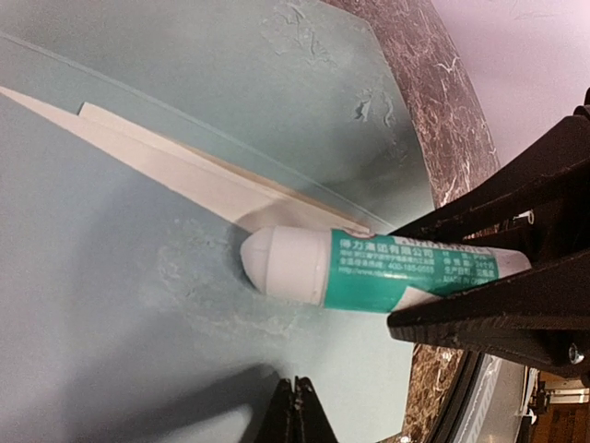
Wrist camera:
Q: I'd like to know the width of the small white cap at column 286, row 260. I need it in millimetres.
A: About 24 millimetres
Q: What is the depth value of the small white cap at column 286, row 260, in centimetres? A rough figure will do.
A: About 8 centimetres
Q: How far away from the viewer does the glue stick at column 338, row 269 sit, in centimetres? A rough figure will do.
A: About 8 centimetres
